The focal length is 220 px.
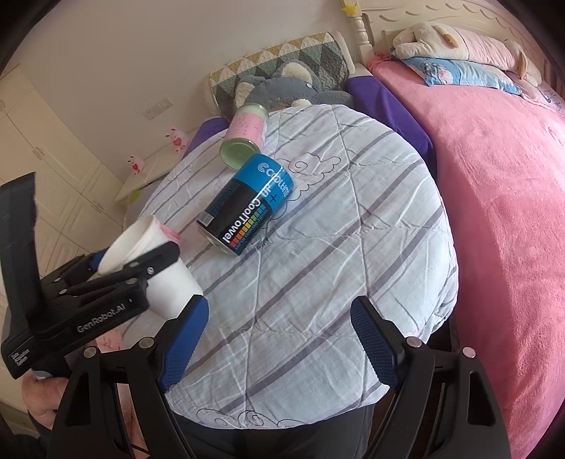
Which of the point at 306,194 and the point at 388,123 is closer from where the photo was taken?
the point at 306,194

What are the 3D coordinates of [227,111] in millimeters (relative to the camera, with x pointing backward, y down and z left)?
(-919, -650, 249)

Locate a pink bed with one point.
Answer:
(512,212)

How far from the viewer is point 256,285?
22.0 centimetres

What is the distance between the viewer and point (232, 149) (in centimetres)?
30.1

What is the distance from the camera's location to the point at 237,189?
21.9cm

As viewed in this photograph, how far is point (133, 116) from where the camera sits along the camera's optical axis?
1105mm

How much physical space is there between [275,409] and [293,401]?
0.063 feet

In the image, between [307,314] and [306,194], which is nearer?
[307,314]

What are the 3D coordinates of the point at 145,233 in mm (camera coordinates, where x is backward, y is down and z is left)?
(-142, -6, 99)

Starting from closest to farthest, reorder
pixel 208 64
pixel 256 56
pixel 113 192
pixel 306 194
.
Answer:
pixel 306 194 < pixel 256 56 < pixel 208 64 < pixel 113 192

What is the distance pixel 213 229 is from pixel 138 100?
4.951 feet

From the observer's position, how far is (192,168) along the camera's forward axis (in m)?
0.42

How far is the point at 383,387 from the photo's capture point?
0.14 m

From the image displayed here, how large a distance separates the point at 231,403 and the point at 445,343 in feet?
2.03

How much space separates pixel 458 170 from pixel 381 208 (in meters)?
0.36

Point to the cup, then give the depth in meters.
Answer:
[166, 282], 0.166 meters

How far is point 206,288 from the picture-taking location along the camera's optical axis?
24.5cm

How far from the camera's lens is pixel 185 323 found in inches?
3.36
